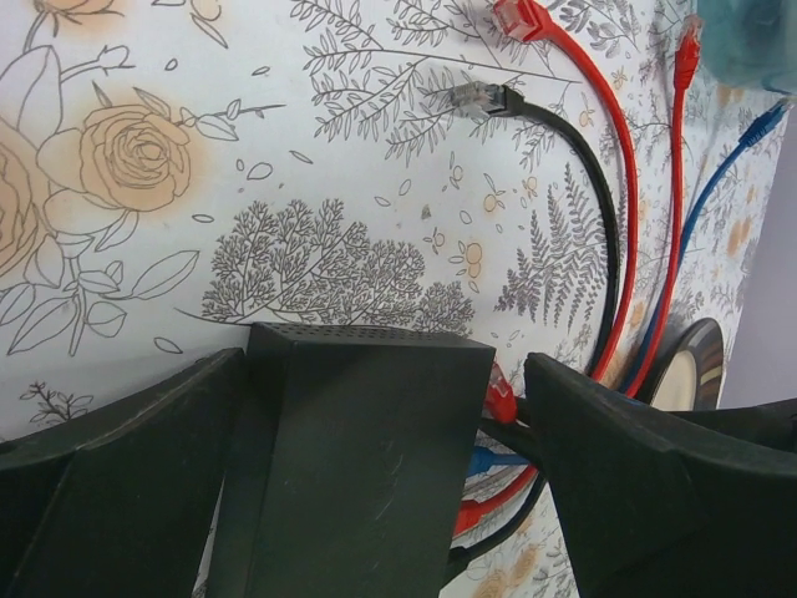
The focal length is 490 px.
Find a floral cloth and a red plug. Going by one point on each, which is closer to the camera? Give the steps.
Floral cloth: at (217, 162), depth ≈ 13.6 cm
Red plug: at (502, 405), depth ≈ 22.5 cm
Compare the depths: 13.6 < 22.5
Closer to the camera: floral cloth
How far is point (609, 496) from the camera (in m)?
0.094
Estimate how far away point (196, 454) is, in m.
0.113
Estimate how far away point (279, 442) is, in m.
0.140
